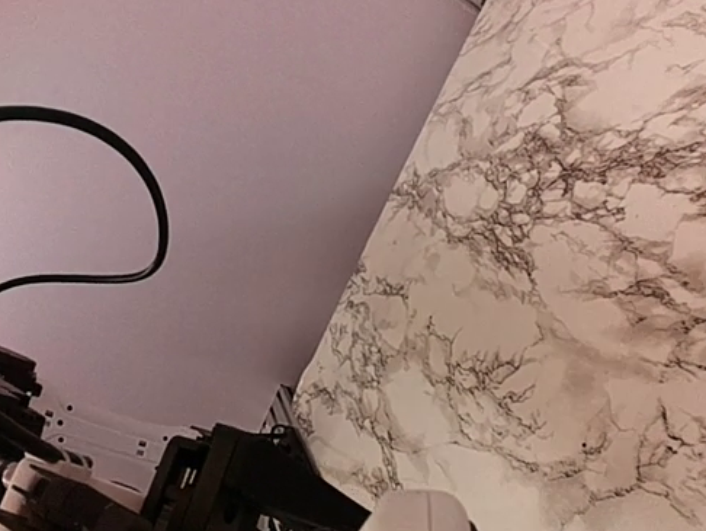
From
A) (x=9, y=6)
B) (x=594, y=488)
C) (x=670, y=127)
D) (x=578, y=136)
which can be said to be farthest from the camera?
(x=9, y=6)

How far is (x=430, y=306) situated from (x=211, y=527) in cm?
38.3

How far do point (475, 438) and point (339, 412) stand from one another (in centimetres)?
24.9

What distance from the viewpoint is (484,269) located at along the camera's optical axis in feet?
1.443

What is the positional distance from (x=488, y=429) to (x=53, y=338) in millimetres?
638

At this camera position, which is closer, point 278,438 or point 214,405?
point 278,438

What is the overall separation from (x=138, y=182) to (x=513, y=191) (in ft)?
1.664

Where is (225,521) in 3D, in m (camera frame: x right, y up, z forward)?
(-0.041, -0.081, 0.142)

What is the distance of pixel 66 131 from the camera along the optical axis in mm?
621

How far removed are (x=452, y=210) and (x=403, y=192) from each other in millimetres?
152

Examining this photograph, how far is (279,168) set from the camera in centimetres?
72.4

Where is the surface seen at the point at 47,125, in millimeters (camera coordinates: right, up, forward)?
(-438, 203, 609)

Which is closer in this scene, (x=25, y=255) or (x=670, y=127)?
(x=670, y=127)

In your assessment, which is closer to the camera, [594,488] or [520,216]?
[594,488]

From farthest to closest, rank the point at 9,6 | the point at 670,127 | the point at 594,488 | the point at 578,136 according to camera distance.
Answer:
the point at 9,6, the point at 578,136, the point at 670,127, the point at 594,488

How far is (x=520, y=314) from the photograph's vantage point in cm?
37.2

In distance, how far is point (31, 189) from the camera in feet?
2.026

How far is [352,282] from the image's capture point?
2.314ft

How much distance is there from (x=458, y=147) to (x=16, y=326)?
67.9 centimetres

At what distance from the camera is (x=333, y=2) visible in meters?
0.709

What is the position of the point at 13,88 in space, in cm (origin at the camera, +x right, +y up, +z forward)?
(-49.1, 26.1, 58.2)

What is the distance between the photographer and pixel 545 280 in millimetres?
363

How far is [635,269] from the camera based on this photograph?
28.8 centimetres
